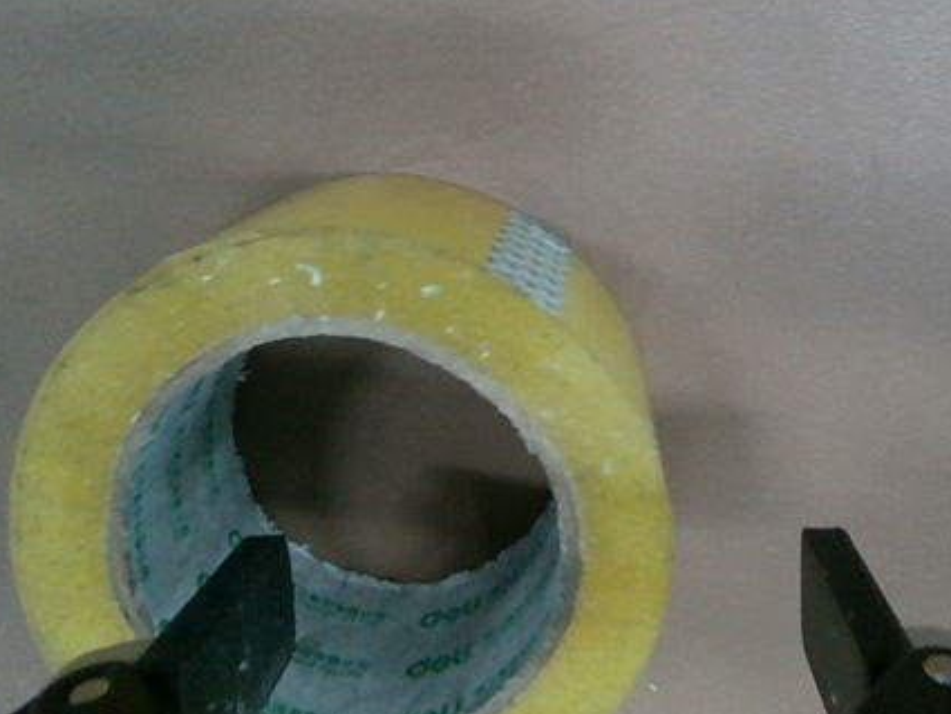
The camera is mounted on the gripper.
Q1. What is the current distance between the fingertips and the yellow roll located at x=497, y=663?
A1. The fingertips are 22 mm from the yellow roll located at x=497, y=663.

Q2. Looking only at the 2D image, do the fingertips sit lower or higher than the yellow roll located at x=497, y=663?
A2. In the 2D image, the fingertips appear higher than the yellow roll located at x=497, y=663.

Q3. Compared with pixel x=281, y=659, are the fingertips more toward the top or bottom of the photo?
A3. The fingertips are closer to the top edge than pixel x=281, y=659.

